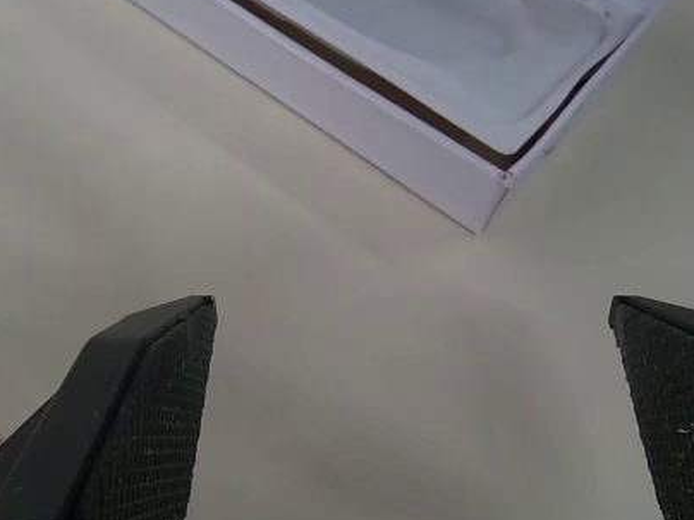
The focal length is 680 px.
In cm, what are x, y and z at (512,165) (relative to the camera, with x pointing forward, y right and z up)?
(16.0, 3.9, 2.2)

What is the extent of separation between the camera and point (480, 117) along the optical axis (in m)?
0.164

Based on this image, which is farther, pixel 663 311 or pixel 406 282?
pixel 406 282

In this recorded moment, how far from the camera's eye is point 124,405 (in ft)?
0.222

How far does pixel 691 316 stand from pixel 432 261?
0.285 feet

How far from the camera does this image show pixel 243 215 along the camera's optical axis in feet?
0.570

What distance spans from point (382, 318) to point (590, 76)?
0.089 metres

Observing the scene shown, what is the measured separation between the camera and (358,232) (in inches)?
6.82

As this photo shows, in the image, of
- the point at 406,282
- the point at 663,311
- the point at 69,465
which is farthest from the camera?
the point at 406,282

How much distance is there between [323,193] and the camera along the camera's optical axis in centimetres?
17.9

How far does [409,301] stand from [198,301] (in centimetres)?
7.5

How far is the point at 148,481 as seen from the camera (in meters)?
0.073

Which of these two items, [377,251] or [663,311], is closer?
[663,311]

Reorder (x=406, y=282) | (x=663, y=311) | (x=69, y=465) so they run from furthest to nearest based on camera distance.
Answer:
(x=406, y=282) → (x=663, y=311) → (x=69, y=465)

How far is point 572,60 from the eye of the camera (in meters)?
0.190

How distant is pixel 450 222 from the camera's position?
0.581 feet

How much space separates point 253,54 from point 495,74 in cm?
6.7

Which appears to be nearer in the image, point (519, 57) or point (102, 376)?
point (102, 376)

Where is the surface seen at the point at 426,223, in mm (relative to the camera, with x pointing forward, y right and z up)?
(176, 21, 9)

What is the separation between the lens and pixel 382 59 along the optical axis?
171mm

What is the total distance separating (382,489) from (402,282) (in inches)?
2.04

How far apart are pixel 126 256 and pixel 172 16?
0.079 metres

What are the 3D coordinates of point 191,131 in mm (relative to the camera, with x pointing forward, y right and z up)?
(186, -43, 35)
